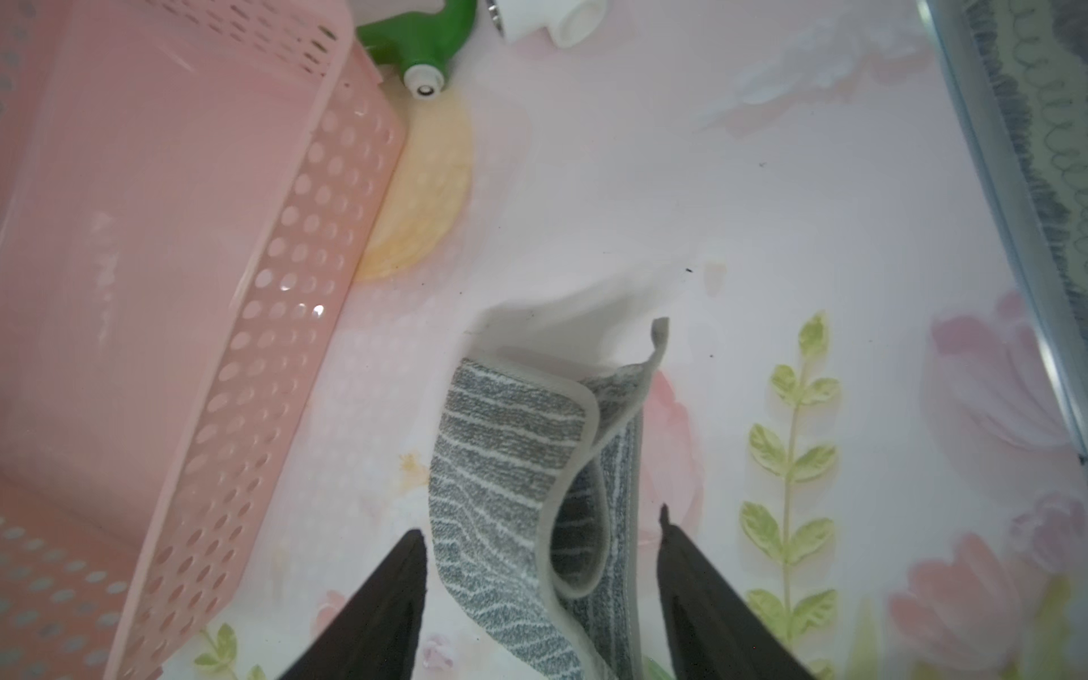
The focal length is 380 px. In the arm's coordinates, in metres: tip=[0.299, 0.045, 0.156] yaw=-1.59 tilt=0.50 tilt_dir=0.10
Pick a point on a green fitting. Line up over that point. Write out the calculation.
Green fitting: pixel (423, 41)
Where the gripper would land: (555, 429)
Gap right in the picture ≈ -0.078 m
Gap up in the picture ≈ 0.216 m
Picture right, in the arm's axes = (cos(yaw), sin(yaw)) = (cos(-1.59), sin(-1.59)) = (-0.019, -1.000)
Picture up, in the arm's axes = (-sin(yaw), cos(yaw)) = (1.000, -0.019)
Move = gap right × picture right + gap up × picture up = -0.078 × (-0.019, -1.000) + 0.216 × (1.000, -0.019) = (0.217, 0.074) m
New position = tip + move = (0.299, 0.045) + (0.217, 0.074) = (0.516, 0.119) m
Distance to move = √(0.217² + 0.074²) = 0.229 m
Lined up already (within 0.02 m)? 0.229 ≥ 0.02, so no
